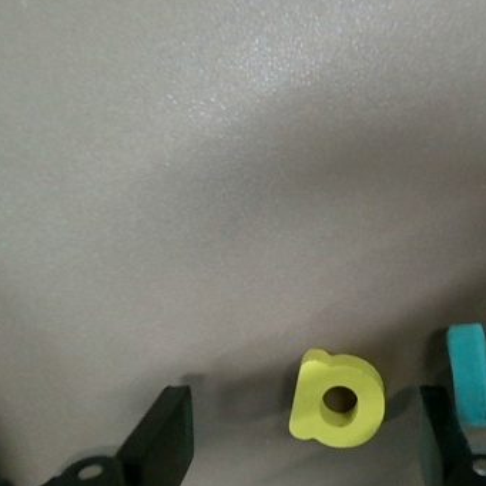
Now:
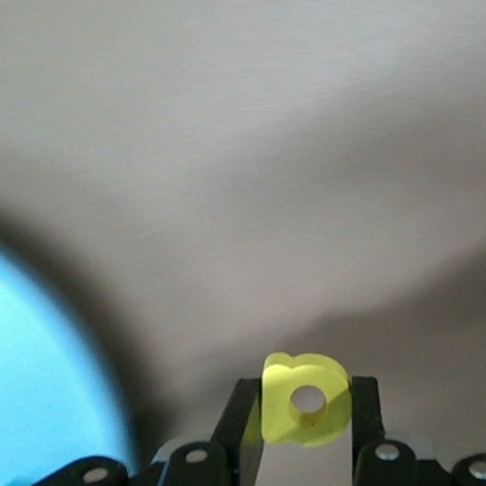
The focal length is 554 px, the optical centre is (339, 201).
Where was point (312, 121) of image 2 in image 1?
[170, 125]
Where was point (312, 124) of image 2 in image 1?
[170, 128]
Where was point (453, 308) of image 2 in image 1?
[356, 350]
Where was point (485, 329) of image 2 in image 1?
[395, 375]
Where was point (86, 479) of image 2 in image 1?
on the gripper
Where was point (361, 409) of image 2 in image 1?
on the gripper
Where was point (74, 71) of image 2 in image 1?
out of view
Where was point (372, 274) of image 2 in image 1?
[254, 311]
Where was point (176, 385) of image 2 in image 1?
[25, 454]
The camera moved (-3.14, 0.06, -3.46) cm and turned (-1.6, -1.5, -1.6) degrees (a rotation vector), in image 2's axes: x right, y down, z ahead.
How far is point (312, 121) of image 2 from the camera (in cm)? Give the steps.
In image 1: (170, 125)
Lens distortion: small
Corrected for the turn = (170, 125) rotated by (1.6, 1.5, 1.6) degrees = (187, 105)
Shift in x = 187 - 312 = -125 px
Pixels from centre = 187 - 339 = -152 px
Depth = (focal length · move right - pixels from centre · move ahead) / shift = (554 · (-3.14) - (-152) · (-3.46)) / (-125) = (-1739.56 - 525.92) / (-125) = -2265.48 / (-125) = 18.1 cm
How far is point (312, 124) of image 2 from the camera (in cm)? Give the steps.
In image 1: (170, 128)
Lens distortion: small
Corrected for the turn = (170, 128) rotated by (1.6, 1.5, 1.6) degrees = (187, 108)
Shift in x = 187 - 312 = -125 px
Pixels from centre = 187 - 339 = -152 px
Depth = (focal length · move right - pixels from centre · move ahead) / shift = (554 · (-3.14) - (-152) · (-3.46)) / (-125) = (-1739.56 - 525.92) / (-125) = -2265.48 / (-125) = 18.1 cm
